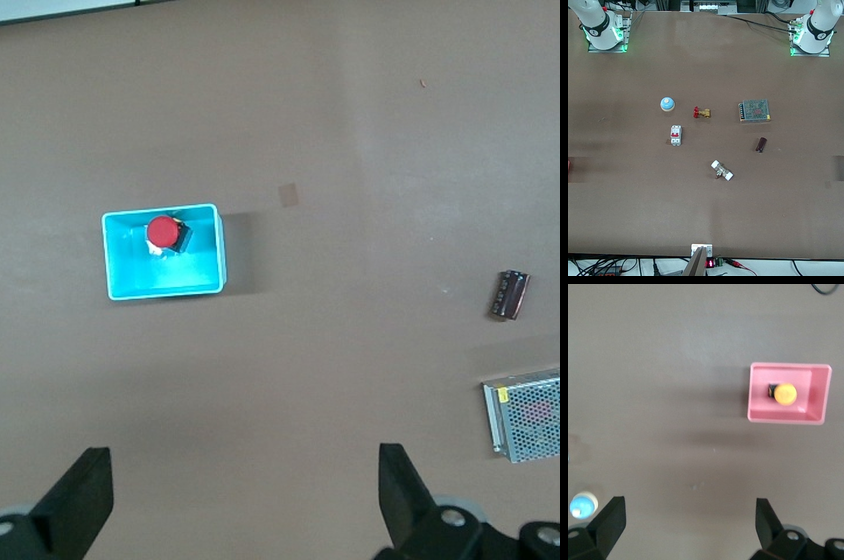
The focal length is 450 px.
<question>How far from the camera would you say the button seen at [164, 228] is, in inches? Round it.</question>
<answer>around 21 inches</answer>
<question>Estimate how far the box seen at [126, 273] lies from the button seen at [164, 228] in the physical scene. Answer in inches. Round it.</question>
<answer>around 4 inches</answer>
<question>Could you work out the distance between the spot at [44, 270] and the spot at [491, 270], in inches? Round it.</question>
<answer>around 24 inches</answer>
